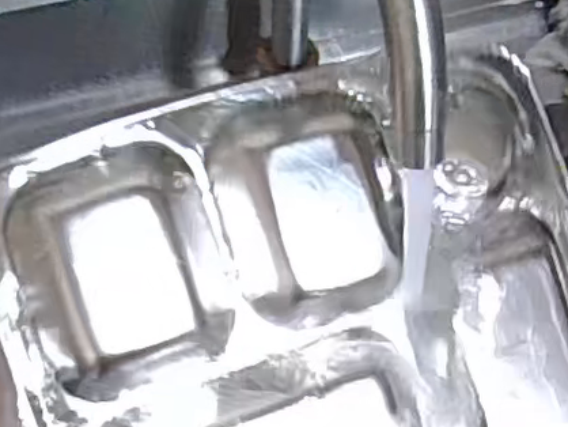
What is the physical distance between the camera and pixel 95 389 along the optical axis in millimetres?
370

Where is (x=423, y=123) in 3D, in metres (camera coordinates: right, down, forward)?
(0.055, -0.035, 0.327)

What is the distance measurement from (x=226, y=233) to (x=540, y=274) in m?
0.164

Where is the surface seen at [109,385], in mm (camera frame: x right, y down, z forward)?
(-80, 79, 373)

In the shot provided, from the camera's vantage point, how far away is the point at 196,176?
39.1 cm

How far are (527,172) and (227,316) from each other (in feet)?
0.597

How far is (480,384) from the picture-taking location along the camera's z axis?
405mm

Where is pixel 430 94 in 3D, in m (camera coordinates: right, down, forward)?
(0.056, -0.046, 0.320)

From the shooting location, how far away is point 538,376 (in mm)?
411

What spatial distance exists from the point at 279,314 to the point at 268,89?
0.111 m

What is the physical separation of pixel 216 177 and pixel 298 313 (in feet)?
0.250

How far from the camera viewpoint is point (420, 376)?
1.351 ft

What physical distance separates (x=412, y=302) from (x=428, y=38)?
14.5 centimetres

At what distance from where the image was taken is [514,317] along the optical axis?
0.408m

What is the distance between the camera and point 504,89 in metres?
0.439

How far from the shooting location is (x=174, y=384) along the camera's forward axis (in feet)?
1.273

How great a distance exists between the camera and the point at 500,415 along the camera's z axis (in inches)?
16.05
